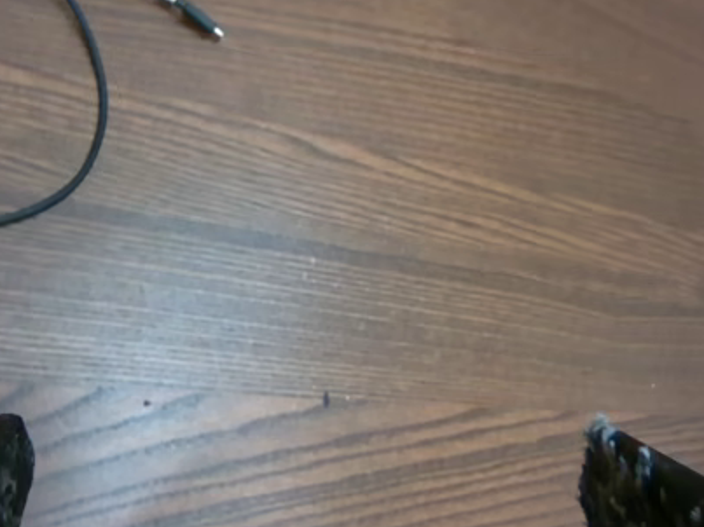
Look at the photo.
(1) Tell me how far into the scene the surface at [413, 465] sits, measured from the camera. Give it in m.
Solution: approximately 0.329 metres
(2) How far is the surface at [224, 466] to the surface at [645, 370]? Give it in m.
Solution: approximately 0.328 metres
(3) Depth estimate for the surface at [696, 11], please. Give it in m.
Solution: approximately 0.648 metres
(4) Quick one: the surface at [654, 131] or the surface at [224, 466], which is farther out from the camera?
Solution: the surface at [654, 131]
(5) in the picture how much farther away the surface at [240, 145] is than the surface at [35, 163]
Give it in m.
Solution: approximately 0.058 metres
(6) distance camera the surface at [645, 370]
Give it in m.
Solution: approximately 0.443 metres
(7) Please give distance of the surface at [240, 145] from the surface at [696, 11]. Give it in m.
Solution: approximately 0.589 metres
(8) How far is the surface at [413, 465] from the surface at [35, 163]? Give it in m.
Solution: approximately 0.261 metres
